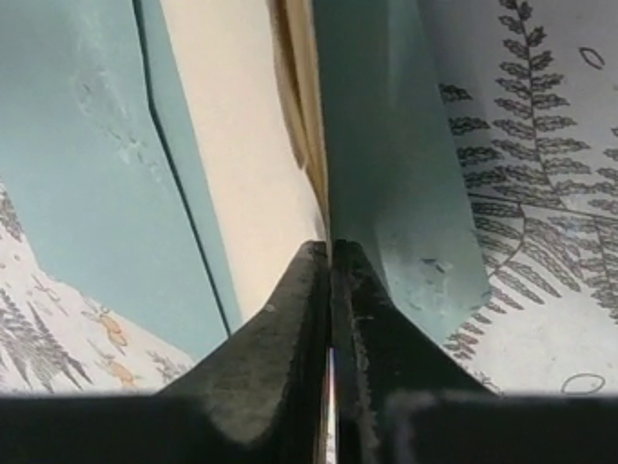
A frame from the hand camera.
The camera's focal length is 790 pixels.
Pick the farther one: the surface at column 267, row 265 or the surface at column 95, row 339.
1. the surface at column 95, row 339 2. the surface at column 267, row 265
1
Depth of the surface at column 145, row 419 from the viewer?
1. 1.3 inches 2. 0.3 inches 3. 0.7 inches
1
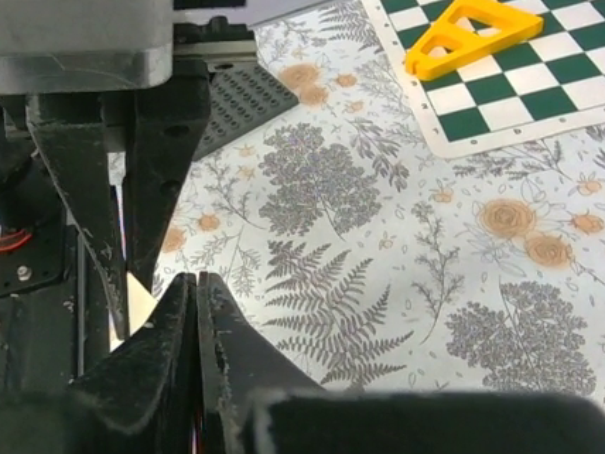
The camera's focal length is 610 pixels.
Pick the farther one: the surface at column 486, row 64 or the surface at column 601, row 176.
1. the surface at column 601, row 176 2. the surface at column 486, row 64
2
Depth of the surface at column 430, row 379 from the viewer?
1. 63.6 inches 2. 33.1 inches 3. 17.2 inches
3
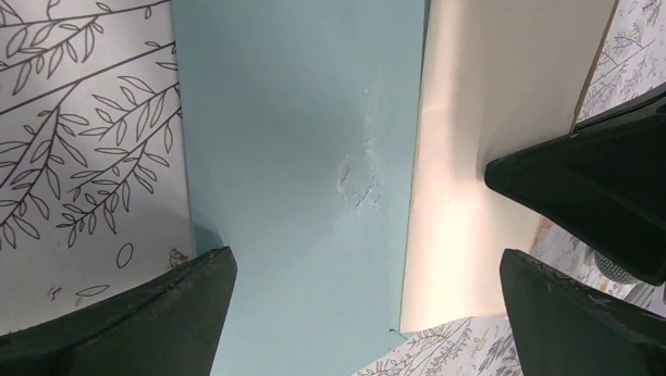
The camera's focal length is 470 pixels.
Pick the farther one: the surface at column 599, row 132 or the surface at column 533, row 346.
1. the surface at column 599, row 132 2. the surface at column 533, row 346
1
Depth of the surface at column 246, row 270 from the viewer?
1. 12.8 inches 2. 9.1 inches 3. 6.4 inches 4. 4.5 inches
3
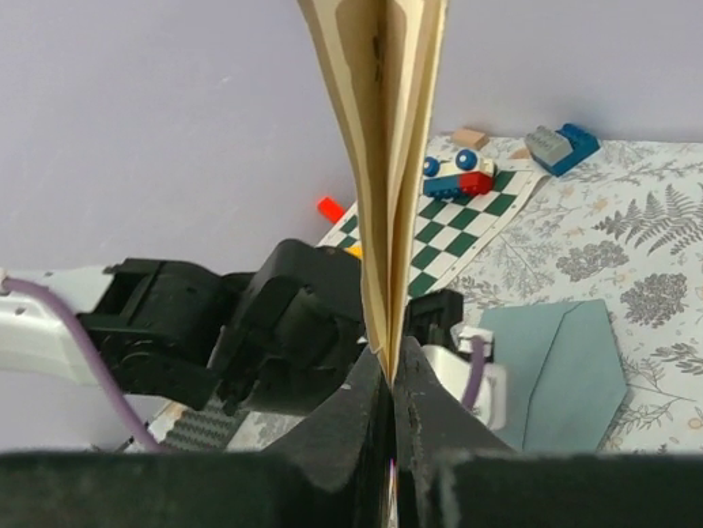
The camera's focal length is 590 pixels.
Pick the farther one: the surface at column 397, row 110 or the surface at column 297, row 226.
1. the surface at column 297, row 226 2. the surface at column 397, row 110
1
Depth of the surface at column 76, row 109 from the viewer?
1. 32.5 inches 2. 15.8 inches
1
